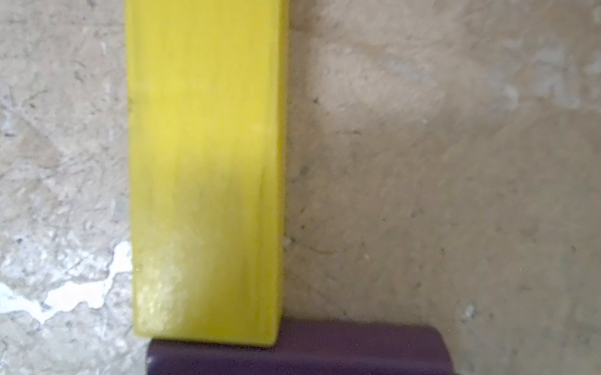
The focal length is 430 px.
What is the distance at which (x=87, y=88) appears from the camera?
0.303 ft

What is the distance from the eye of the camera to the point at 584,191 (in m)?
0.091

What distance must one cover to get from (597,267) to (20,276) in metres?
0.130

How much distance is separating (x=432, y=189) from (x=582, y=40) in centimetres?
4.0

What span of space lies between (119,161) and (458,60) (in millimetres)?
75

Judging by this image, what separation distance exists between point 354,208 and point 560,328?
0.051 meters

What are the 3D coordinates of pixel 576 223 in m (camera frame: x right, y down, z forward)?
(0.058, 0.007, 0.092)

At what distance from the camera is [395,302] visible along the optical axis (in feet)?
0.321

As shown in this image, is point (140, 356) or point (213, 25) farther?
point (140, 356)

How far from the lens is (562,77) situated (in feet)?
0.284

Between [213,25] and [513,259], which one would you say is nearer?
[213,25]

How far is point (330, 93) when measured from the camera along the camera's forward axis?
89mm

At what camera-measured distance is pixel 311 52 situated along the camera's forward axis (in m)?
0.088

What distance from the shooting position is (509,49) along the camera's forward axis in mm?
86

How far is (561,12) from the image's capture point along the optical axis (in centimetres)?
8.4

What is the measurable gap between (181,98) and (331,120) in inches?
1.24

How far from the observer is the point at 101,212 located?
0.098m

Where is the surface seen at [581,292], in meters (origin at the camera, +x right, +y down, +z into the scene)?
(0.060, 0.021, 0.095)

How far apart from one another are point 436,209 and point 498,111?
2.3 cm

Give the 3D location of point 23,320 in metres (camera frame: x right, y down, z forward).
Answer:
(-0.067, 0.030, 0.104)
